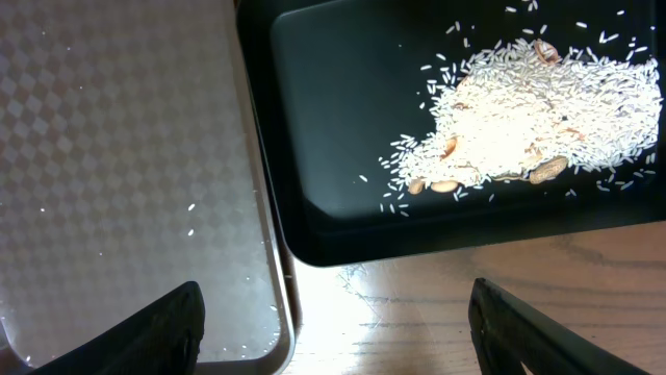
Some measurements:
fingertip approach offset of the black tray at <336, 53> = 18 centimeters
tool-frame up/down offset to the black tray at <336, 53> = Up by 6 centimeters
